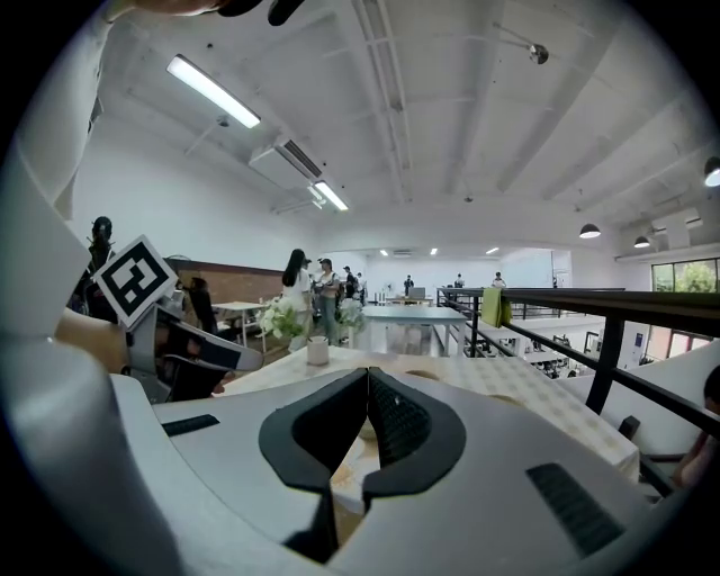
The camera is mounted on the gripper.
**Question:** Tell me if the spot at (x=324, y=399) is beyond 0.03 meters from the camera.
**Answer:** yes

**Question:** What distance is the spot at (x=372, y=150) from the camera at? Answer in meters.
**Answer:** 2.461 meters

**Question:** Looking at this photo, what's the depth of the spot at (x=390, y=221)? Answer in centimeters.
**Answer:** 412.9 centimeters

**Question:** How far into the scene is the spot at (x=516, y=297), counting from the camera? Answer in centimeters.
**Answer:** 76.2 centimeters

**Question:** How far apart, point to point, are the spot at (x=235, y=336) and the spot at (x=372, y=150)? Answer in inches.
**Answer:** 139.9 inches

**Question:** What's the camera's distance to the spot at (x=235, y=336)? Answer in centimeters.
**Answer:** 185.0 centimeters

